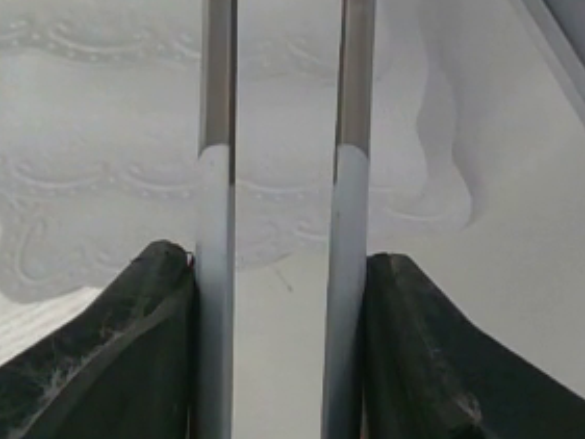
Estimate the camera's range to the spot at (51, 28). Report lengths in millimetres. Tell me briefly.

Measured from the camera, the spot at (51, 28) is 226 mm away.

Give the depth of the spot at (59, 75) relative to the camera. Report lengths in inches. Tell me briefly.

The spot at (59, 75) has a depth from the camera of 14 in.

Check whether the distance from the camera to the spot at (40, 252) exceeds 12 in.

yep

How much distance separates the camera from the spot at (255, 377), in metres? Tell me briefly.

The camera sees the spot at (255, 377) at a depth of 0.48 m.

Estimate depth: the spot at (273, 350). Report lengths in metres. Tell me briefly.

The spot at (273, 350) has a depth from the camera of 0.48 m.

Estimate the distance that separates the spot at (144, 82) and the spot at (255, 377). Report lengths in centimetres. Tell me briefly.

From the spot at (144, 82) to the spot at (255, 377) it is 19 cm.

